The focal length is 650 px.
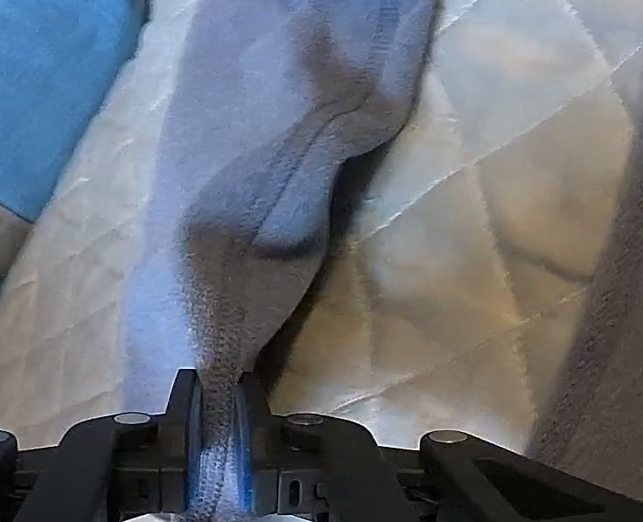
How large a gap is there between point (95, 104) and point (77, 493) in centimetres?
32.5

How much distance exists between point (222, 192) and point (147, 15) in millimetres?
243

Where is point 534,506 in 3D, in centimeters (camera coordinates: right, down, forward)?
(3.0, 3.3, 8.0)

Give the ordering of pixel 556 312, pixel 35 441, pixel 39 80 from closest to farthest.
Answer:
1. pixel 556 312
2. pixel 35 441
3. pixel 39 80

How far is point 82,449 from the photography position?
88 mm

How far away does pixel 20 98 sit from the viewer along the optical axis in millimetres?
332

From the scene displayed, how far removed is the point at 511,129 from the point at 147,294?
0.11m

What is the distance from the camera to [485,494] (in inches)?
3.10

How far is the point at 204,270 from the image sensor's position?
0.520ft

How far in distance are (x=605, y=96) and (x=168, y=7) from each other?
0.891ft

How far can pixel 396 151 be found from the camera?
0.600ft

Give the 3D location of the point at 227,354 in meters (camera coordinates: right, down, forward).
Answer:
(-0.022, 0.022, 0.149)

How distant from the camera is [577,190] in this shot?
14.0cm

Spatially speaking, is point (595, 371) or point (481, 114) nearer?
point (595, 371)

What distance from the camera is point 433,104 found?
177mm

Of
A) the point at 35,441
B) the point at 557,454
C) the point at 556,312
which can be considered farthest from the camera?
the point at 35,441

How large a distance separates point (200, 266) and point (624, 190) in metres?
0.10

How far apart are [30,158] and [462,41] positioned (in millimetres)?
270

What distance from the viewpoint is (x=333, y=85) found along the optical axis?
180 millimetres

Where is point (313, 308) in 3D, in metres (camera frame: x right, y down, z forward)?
(-0.002, 0.013, 0.185)

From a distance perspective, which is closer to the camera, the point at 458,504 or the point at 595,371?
the point at 458,504

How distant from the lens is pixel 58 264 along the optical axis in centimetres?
32.5

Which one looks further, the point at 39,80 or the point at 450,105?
the point at 39,80
